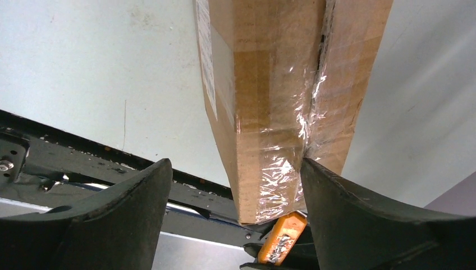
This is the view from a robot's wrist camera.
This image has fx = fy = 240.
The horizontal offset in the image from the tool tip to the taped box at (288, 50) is 2.3 cm to the right.
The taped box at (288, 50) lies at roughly 10.3 cm from the camera.
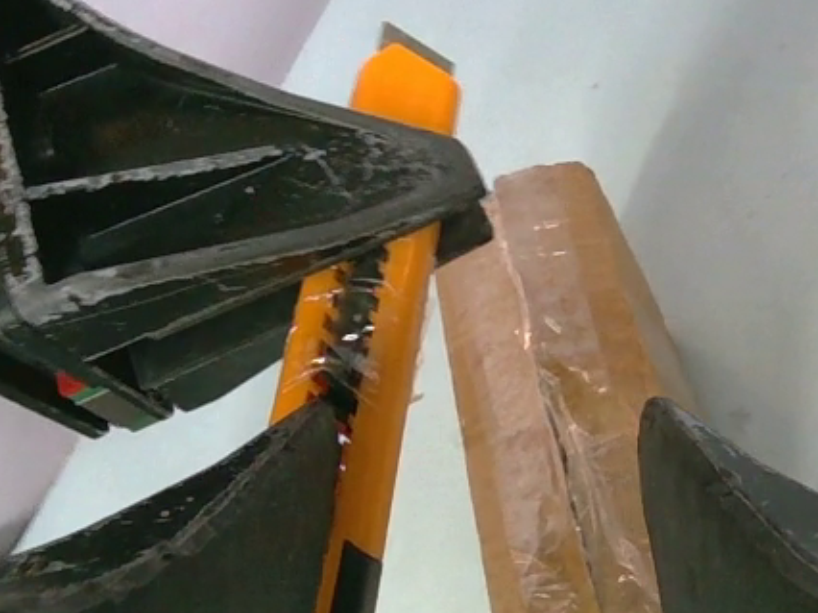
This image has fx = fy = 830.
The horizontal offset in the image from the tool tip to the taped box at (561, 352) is 2.7 cm to the right.
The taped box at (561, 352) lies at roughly 29.2 cm from the camera.
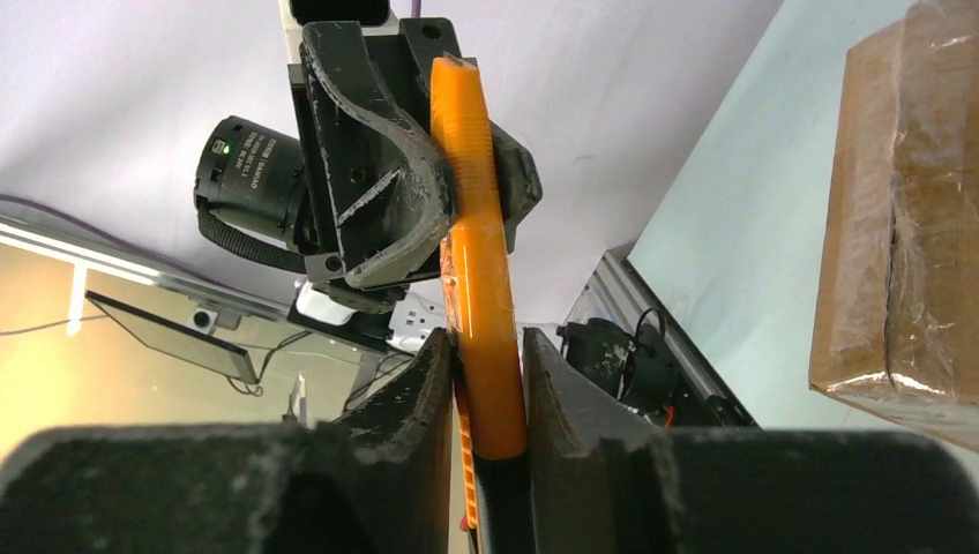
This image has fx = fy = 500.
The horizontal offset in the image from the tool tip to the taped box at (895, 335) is 16.7 cm to the right.
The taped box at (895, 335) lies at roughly 20.3 cm from the camera.
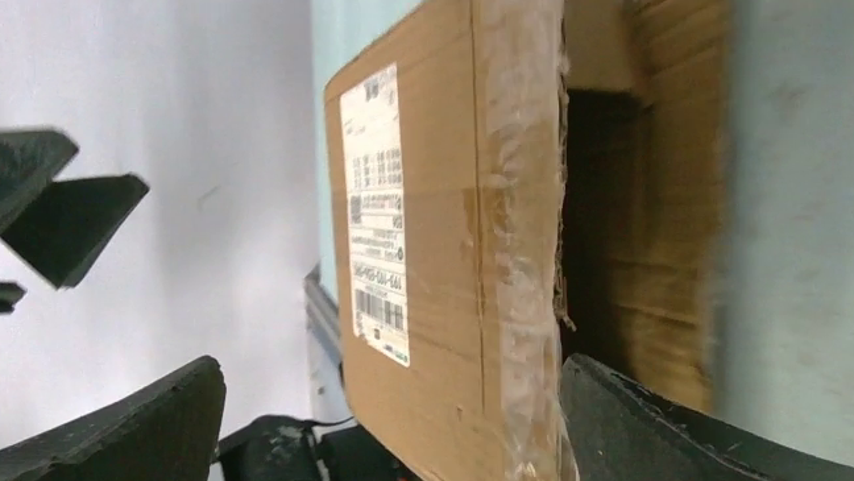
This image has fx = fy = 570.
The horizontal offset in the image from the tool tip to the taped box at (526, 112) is 3.9 cm to the right.
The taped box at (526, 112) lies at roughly 16.2 cm from the camera.
